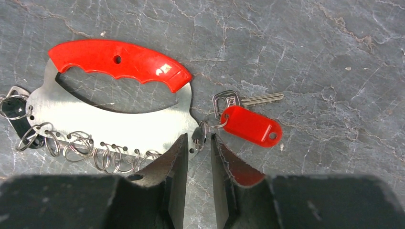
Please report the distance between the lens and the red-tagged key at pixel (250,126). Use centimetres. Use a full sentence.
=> The depth of the red-tagged key at pixel (250,126) is 15.7 centimetres.
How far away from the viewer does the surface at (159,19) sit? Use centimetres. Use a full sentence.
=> From the lens, the surface at (159,19) is about 15.9 centimetres away.
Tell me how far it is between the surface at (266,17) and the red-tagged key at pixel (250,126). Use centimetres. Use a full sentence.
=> The direct distance between the surface at (266,17) and the red-tagged key at pixel (250,126) works out to 8.1 centimetres.
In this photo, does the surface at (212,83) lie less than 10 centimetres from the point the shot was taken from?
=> No.
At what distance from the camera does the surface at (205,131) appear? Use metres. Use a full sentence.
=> The distance between the lens and the surface at (205,131) is 0.165 metres.
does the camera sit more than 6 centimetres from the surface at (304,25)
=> Yes.
